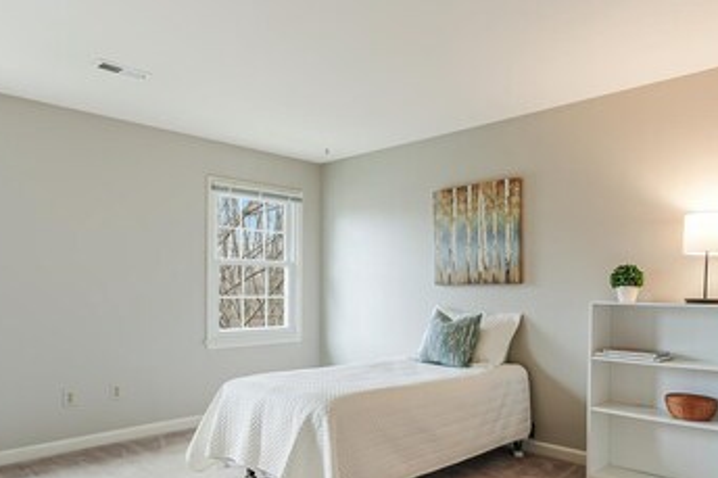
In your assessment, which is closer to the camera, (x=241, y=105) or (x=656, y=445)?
(x=656, y=445)

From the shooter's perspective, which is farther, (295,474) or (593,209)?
(593,209)

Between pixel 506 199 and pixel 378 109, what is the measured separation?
1121 mm

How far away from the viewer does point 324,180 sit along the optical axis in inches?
222

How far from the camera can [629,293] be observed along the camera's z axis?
3.28m

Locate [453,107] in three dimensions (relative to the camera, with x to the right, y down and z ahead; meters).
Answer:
(0.66, -0.88, 4.02)

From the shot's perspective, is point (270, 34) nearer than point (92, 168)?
Yes

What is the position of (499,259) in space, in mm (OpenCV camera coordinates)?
(1047, 174, 4164)

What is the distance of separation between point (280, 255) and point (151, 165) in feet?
4.70

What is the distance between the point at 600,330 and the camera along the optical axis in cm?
341

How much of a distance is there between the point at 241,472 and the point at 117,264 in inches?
73.2

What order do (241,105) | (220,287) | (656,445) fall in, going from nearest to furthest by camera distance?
(656,445), (241,105), (220,287)

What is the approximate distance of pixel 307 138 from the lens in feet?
15.8

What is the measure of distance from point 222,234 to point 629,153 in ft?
10.6

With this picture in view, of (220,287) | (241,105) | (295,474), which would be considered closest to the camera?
(295,474)

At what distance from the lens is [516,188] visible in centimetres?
413

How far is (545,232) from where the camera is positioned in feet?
13.0

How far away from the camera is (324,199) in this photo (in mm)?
5635

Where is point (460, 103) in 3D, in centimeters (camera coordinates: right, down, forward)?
(69, -89, 393)

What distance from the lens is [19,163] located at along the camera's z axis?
388 cm

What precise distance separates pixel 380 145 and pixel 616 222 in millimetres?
2123

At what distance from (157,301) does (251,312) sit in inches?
36.5

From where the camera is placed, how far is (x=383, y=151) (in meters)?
5.12
